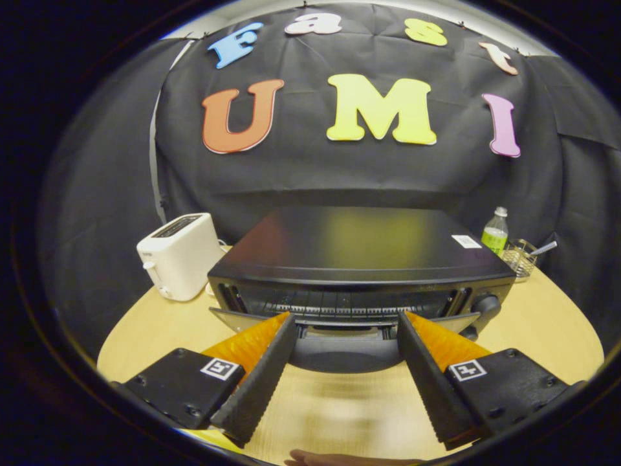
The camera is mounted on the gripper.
Work out how far the surface at [288, 191] is from the camera's viewpoint. In inches, please. A rough figure will do. Use a full sentence.
Answer:
From the lens, the surface at [288, 191] is about 24 in away.
I'd like the distance from the camera to the surface at [483, 110]. In inches, please. A rough figure will do. Use a full sentence.
Answer:
In this image, the depth of the surface at [483, 110] is roughly 15 in.
More than 12 in between the camera and the surface at [374, 147]?
Answer:
yes
Is the surface at [312, 230] farther from the camera than the surface at [454, 285], or is it the other way around? Use a full sentence.
Answer:
Of the surface at [312, 230] and the surface at [454, 285], the more distant from the viewpoint is the surface at [312, 230].
From where this photo was taken, how far away is the surface at [221, 270], in inches? A rough figure will do. Use a full sentence.
Answer:
Relative to the camera, the surface at [221, 270] sits at a depth of 7 in.
How far are the surface at [483, 244] and the surface at [288, 191] from each other, in inches? A rough figure will do. Use a full sentence.
Answer:
The straight-line distance between the surface at [483, 244] and the surface at [288, 191] is 21 in.
Let me know the depth of the surface at [483, 244]. In inches, please. A rough figure will do. Use a full sentence.
Answer:
The surface at [483, 244] lies at roughly 8 in from the camera.
